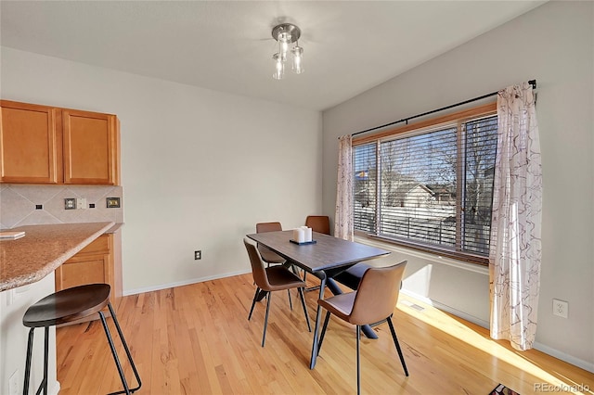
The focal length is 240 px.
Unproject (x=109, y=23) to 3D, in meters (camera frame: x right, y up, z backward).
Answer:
(-1.57, 1.46, -2.04)

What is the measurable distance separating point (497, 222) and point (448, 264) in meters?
0.66

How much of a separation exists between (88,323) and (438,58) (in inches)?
173

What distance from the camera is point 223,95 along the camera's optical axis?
3441 millimetres

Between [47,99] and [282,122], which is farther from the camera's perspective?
[282,122]

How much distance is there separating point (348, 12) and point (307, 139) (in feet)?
7.65

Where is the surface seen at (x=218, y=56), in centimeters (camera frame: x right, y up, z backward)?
(-82, 148, -254)

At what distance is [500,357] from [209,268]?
10.5 ft

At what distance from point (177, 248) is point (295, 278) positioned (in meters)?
1.84

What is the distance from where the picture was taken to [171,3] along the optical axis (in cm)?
182

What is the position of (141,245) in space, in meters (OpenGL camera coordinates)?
(-1.91, -0.59, -2.98)

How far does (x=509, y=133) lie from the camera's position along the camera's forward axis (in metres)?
1.96

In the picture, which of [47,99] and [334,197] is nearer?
[47,99]

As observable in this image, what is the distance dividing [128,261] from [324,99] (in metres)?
3.44

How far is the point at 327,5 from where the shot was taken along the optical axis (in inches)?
72.4

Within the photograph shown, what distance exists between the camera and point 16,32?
2152 millimetres

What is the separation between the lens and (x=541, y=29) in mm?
1873

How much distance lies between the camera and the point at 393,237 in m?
3.18

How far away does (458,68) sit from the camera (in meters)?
2.38

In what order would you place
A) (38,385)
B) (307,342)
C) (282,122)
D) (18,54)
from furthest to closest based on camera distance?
(282,122), (18,54), (307,342), (38,385)

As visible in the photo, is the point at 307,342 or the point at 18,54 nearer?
the point at 307,342

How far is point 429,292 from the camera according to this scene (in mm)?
2654

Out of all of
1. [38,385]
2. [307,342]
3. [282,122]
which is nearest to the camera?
[38,385]
